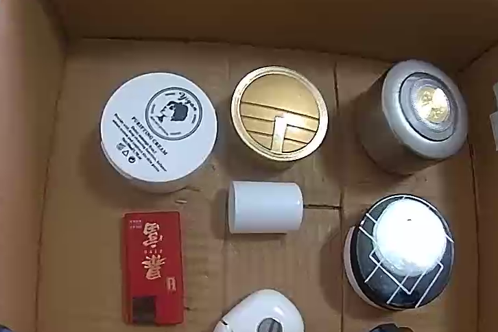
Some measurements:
between the black round case at [399, 255] and the white cylinder, the smaller one irl is the white cylinder.
Toward the gold round tin at [280, 114], the red pack at [152, 268] needs a camera-frame move of 80 mm right, 96 mm up and 3 mm forward.
The side of the image the gold round tin at [280, 114] must move toward to reach the silver round tin at [420, 114] is the right.
If the white cream jar were picked up and set down at the black round case at [399, 255], it would have traveled across the image to the right.
If the robot picked up the black round case at [399, 255], it would carry it to the white cylinder by moving it to the left in the frame.
In image terms, the vertical direction the red pack must move to reach the silver round tin at [420, 114] is up.
Looking at the image, the gold round tin at [280, 114] is positioned relative to the black round case at [399, 255] in this vertical direction: up.
The answer for where the white cylinder is vertically in the image relative to the white cream jar is down.
